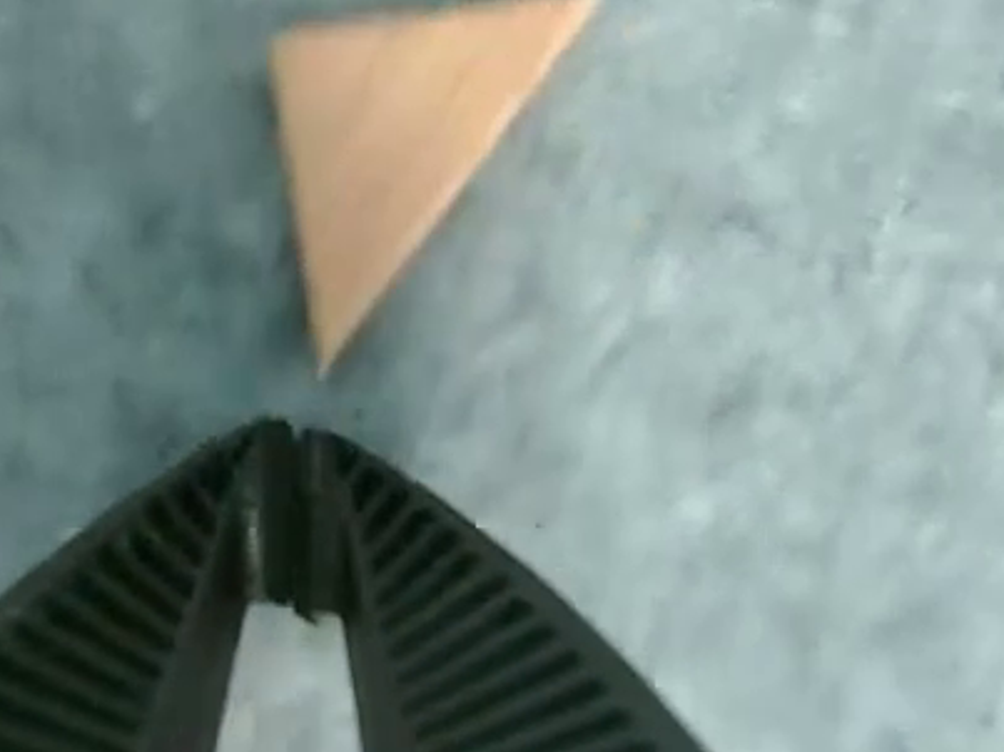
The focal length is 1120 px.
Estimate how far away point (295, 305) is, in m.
0.12
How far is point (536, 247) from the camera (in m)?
0.12
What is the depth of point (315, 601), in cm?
11.3
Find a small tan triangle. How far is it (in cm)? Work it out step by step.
Pixel: (394, 105)
Edges: (277, 42), (464, 180)
Apparent span = √((464 - 277)² + (180 - 42)²) = 232 px
Real span ≈ 2.5 cm
Distance = focal length · real span / apparent span = 1120 · 2.5 / 232 = 12.1 cm
